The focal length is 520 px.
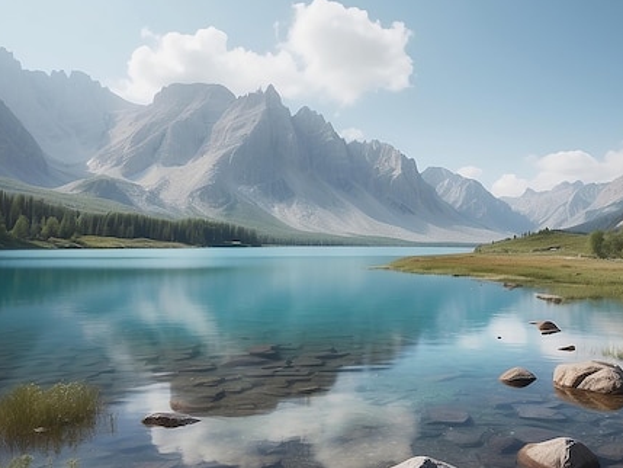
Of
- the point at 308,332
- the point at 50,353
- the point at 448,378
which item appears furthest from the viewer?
the point at 308,332

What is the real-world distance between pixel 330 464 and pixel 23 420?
36.2 ft

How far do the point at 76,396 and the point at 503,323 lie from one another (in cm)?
3688

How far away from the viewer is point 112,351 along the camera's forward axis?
35491 millimetres

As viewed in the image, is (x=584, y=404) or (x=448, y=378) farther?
(x=448, y=378)

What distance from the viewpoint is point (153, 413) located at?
67.9 ft

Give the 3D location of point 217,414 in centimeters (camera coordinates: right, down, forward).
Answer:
(-372, 723, 2082)

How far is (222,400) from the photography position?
75.3 ft

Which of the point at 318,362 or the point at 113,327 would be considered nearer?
the point at 318,362

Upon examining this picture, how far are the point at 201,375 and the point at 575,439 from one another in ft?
61.0

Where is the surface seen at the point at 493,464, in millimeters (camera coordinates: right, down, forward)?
(5533, 7017, 15339)

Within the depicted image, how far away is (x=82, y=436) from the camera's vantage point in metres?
18.2

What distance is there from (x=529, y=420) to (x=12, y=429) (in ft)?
60.9

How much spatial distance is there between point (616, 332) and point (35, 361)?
41099 millimetres

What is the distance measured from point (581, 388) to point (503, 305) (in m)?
37.2

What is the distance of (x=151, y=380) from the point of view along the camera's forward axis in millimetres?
27118

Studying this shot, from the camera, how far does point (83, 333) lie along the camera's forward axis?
42282 millimetres

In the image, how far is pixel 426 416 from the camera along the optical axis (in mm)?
20283

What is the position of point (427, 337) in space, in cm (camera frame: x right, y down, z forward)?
(917, 820, 4008)

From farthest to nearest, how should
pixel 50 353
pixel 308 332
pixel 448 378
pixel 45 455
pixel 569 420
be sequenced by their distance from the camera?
pixel 308 332 → pixel 50 353 → pixel 448 378 → pixel 569 420 → pixel 45 455

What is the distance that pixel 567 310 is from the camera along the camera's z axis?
177 ft

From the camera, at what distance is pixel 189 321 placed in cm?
4898

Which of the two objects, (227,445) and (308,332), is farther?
(308,332)
